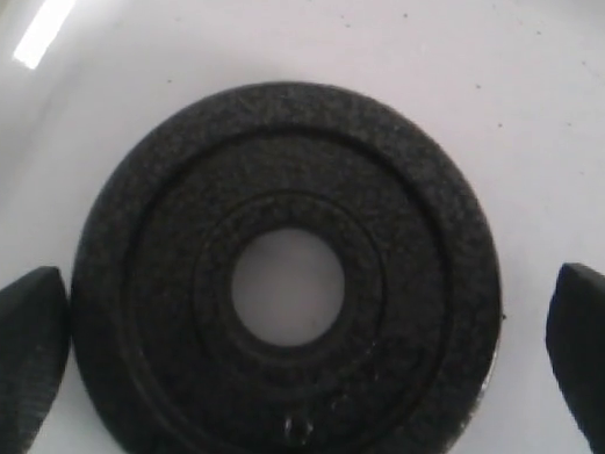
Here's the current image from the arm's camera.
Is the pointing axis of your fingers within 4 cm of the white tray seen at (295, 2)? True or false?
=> false
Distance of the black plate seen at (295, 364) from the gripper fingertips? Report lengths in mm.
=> Approximately 12 mm.
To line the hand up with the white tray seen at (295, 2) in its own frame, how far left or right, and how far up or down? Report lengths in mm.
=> Go 4 mm left and 56 mm up.
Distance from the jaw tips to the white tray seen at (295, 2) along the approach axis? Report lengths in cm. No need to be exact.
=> 5 cm along the approach axis.
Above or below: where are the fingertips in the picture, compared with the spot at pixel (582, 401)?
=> The fingertips appear above the spot at pixel (582, 401) in the picture.
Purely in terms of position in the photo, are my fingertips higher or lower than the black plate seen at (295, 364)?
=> In the photo, the fingertips appear higher than the black plate seen at (295, 364).
